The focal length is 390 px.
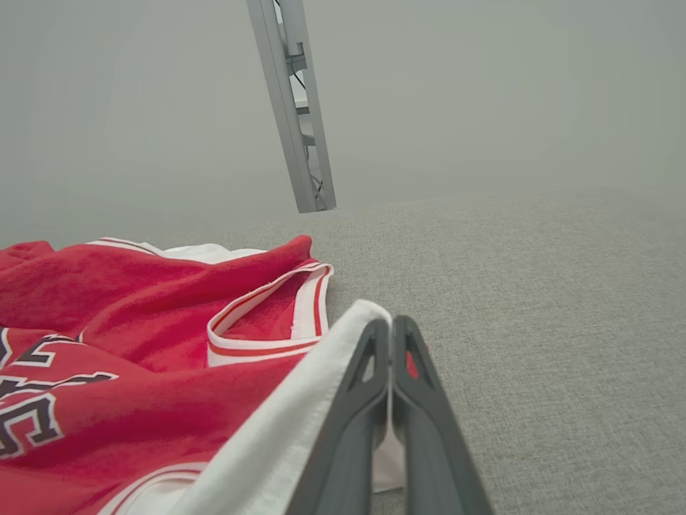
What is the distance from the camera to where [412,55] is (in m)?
0.598

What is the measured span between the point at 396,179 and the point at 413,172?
0.106 feet

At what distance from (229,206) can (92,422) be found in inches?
22.99

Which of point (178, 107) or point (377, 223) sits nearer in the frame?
point (377, 223)

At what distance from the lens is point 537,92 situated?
2.003 feet

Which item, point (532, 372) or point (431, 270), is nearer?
point (532, 372)

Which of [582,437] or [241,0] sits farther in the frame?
[241,0]

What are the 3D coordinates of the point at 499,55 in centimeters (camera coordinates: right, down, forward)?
(23.6, -30.3, 59.0)

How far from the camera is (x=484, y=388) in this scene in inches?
7.00

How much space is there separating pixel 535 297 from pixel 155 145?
623mm

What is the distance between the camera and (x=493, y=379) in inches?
7.17

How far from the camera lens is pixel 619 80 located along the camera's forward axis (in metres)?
0.596

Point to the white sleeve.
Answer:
(250, 468)

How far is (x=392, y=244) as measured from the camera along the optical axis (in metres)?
0.313

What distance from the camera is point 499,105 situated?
0.624 meters

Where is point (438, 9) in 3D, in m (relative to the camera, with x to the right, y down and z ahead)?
(0.135, -0.350, 0.567)

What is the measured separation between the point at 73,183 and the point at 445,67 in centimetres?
61.7

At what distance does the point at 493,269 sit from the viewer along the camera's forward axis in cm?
26.3
